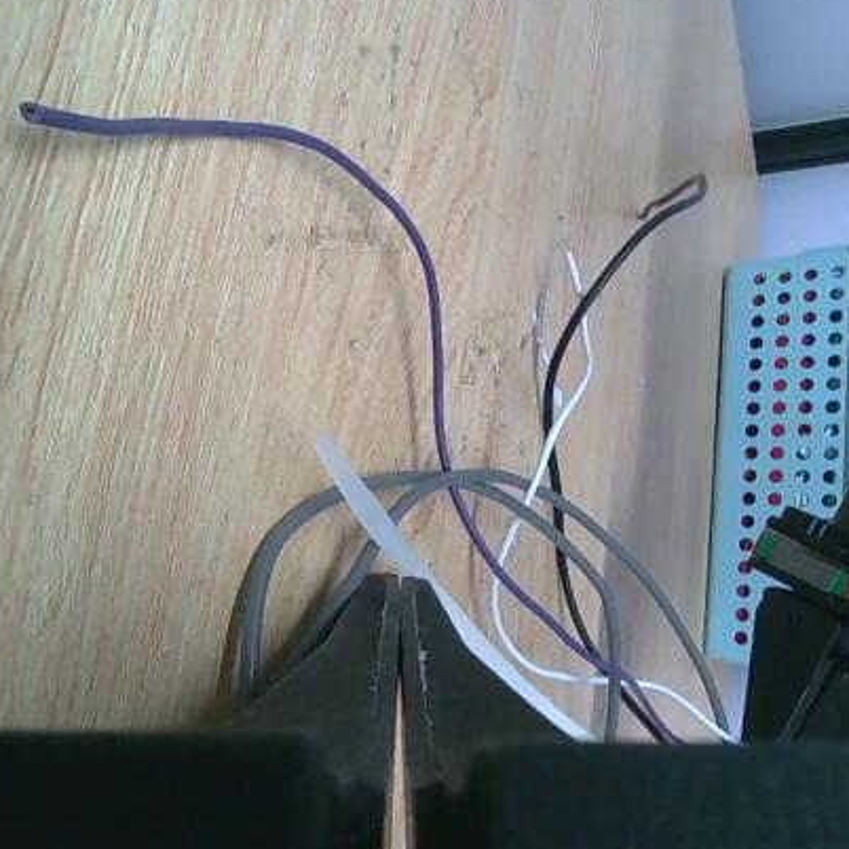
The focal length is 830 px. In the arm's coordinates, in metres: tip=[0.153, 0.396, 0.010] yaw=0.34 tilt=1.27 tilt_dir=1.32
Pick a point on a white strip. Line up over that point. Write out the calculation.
White strip: at (364, 503)
Where the gripper would land: (362, 596)
Error right in the image ≈ -0.002 m
Error up in the image ≈ 0.016 m
Image right, in the arm's axes = (cos(yaw), sin(yaw)) = (cos(0.34), sin(0.34)) = (0.943, 0.333)
Image up, in the arm's axes = (-sin(yaw), cos(yaw)) = (-0.333, 0.943)
Move = error right × image right + error up × image up = -0.002 × (0.943, 0.333) + 0.016 × (-0.333, 0.943) = (-0.007, 0.014) m
Target = tip + move = (0.153, 0.396) + (-0.007, 0.014) = (0.146, 0.410) m
Distance to move = √((-0.007)² + 0.014²) = 0.016 m
Lined up already (within 0.02 m)? 0.016 < 0.02, so yes
